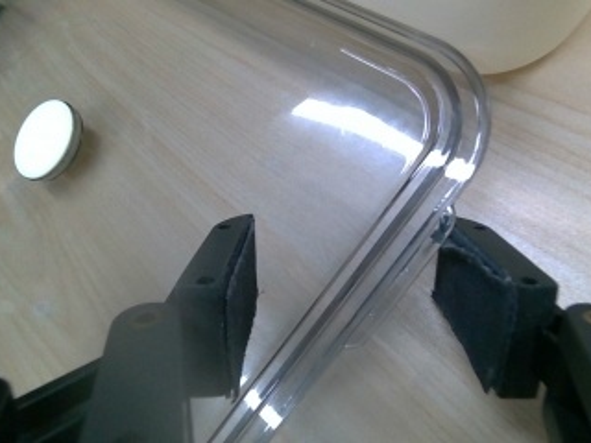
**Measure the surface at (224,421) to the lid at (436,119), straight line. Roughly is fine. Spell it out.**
One hundred eleven millimetres

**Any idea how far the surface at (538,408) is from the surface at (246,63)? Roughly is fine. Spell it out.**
One hundred forty-six millimetres

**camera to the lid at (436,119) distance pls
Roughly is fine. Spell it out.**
One hundred twenty millimetres

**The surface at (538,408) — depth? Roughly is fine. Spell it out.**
Eighty-six millimetres

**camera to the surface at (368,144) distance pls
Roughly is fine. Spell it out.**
One hundred twenty-seven millimetres

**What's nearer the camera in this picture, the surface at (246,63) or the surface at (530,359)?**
The surface at (530,359)

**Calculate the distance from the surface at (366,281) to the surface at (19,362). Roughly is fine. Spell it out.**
One hundred forty millimetres

